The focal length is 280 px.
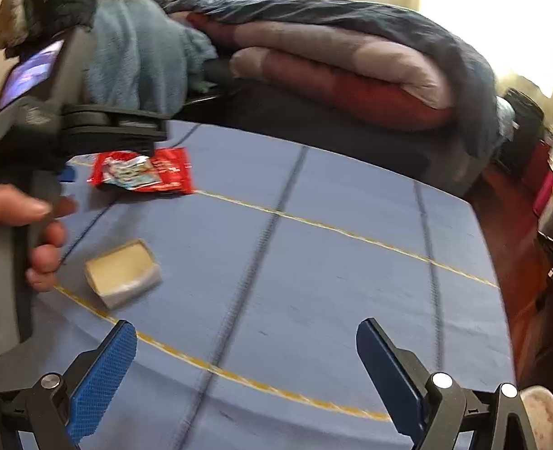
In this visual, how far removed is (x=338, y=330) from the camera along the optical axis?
188mm

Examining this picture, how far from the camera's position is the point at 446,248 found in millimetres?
269

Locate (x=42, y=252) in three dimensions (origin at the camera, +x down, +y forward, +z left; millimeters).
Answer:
(14, 117, 133)

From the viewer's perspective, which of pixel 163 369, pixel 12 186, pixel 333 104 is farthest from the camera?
pixel 333 104

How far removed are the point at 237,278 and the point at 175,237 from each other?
0.228 feet

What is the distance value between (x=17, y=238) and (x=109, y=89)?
19.58 inches

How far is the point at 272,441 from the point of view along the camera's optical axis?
0.415ft

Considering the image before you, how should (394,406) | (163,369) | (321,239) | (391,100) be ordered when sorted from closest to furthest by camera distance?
(394,406) < (163,369) < (321,239) < (391,100)

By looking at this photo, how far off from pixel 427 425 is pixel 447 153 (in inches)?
20.10

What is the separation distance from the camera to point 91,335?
0.505 ft

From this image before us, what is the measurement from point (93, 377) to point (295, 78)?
608mm

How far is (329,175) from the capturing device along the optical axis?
0.33m

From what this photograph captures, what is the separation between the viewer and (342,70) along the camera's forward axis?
1.572 ft

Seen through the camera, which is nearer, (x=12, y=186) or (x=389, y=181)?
(x=12, y=186)

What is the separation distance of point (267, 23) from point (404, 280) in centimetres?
65.8

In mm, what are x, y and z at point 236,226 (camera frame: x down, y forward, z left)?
(1, 251, 36)

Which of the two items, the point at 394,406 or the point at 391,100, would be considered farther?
the point at 391,100

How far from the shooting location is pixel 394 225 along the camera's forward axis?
0.28 metres

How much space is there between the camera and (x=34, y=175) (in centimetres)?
11.6

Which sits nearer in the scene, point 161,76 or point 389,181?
point 389,181

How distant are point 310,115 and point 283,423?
0.56 meters

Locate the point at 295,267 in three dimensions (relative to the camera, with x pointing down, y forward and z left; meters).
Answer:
(0.035, 0.224, -0.016)

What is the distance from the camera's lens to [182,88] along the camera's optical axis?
0.59 m
